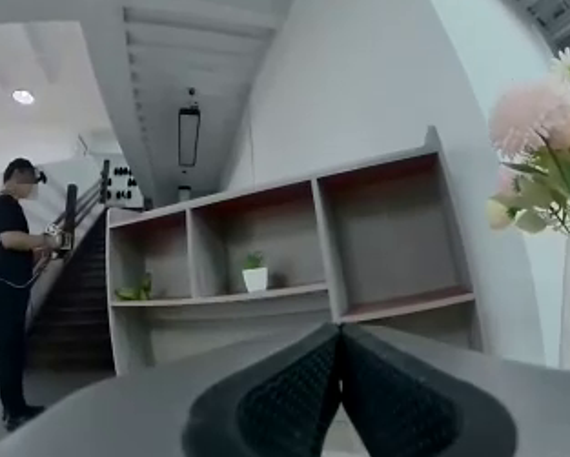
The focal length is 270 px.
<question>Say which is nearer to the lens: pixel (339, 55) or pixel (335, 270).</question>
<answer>pixel (335, 270)</answer>
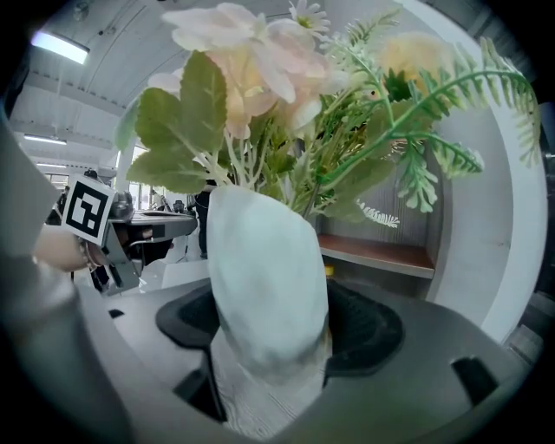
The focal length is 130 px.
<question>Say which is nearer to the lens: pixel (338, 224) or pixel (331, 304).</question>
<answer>pixel (331, 304)</answer>
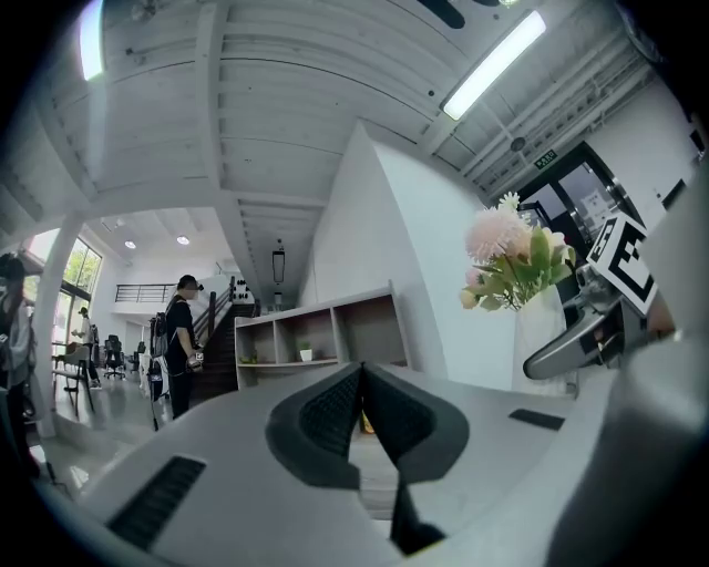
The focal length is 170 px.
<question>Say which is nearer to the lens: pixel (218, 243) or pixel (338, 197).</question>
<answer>pixel (338, 197)</answer>
